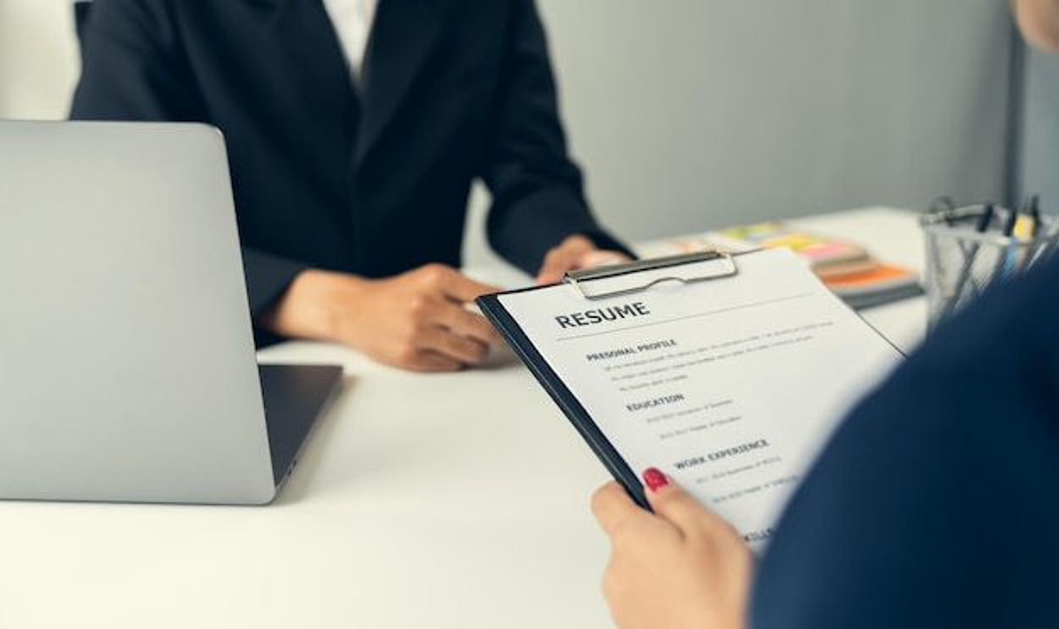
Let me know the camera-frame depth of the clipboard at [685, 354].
103.1 centimetres
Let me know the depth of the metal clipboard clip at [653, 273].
108.5 centimetres
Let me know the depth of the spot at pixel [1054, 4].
86.8 centimetres
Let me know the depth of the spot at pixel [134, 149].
97.9 centimetres
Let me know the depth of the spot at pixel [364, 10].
153.5 centimetres
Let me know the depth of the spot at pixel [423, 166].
159.6 centimetres
